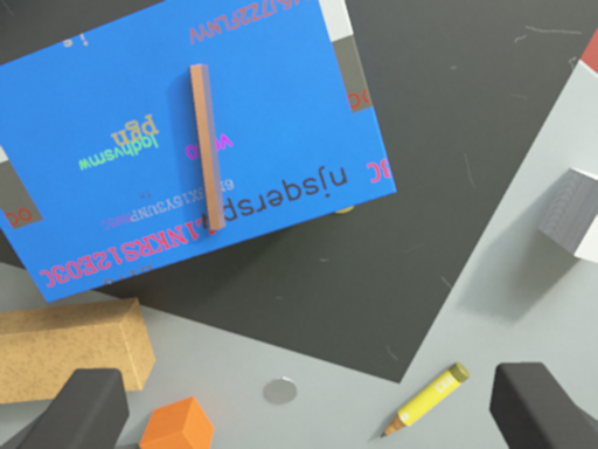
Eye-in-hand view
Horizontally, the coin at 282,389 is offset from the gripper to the left.
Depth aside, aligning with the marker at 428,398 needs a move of 9.2 cm to the right and 17.4 cm down.
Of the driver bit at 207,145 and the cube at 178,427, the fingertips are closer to the driver bit.
